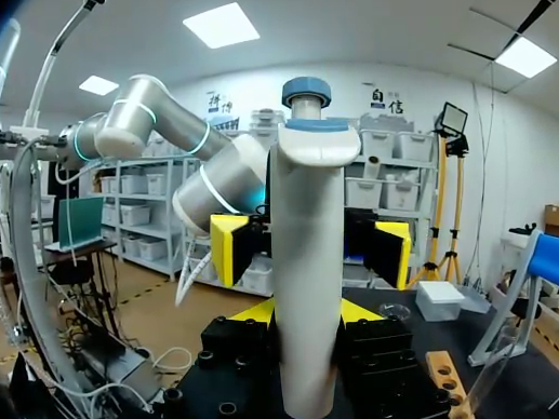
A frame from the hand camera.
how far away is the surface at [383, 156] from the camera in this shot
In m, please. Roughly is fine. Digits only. 1.7
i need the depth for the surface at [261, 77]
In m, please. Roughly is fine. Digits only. 2.5
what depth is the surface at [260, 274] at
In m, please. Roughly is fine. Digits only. 2.0
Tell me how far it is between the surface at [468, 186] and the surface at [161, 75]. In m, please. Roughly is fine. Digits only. 4.1
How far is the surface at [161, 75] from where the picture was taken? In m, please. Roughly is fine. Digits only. 2.5
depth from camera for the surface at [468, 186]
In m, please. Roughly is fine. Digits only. 1.8
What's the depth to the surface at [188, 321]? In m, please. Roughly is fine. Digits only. 1.6
